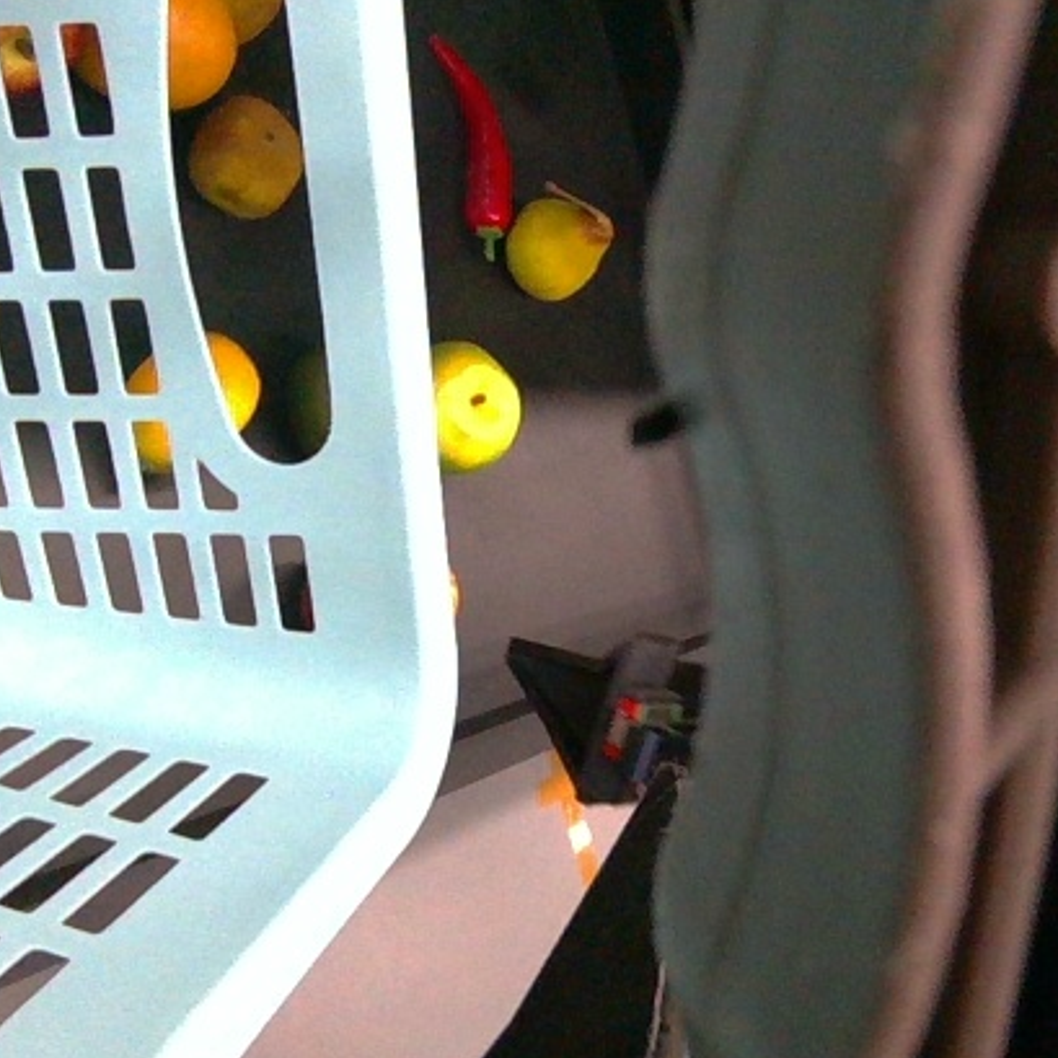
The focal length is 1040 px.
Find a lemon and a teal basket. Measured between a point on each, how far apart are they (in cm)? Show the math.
Lemon: at (560, 236), depth ≈ 71.0 cm
Teal basket: at (117, 779), depth ≈ 24.0 cm
Gap across the image ≈ 29.4 cm
Depth gap = 71.0 - 24.0 = 47.0 cm
Total distance = sqrt(gap across the image^2 + depth gap^2) = sqrt(29.4^2 + 47.0^2) = 55.4 cm
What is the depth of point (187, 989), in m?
0.180
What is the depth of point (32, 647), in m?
0.268
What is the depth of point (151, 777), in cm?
23.7
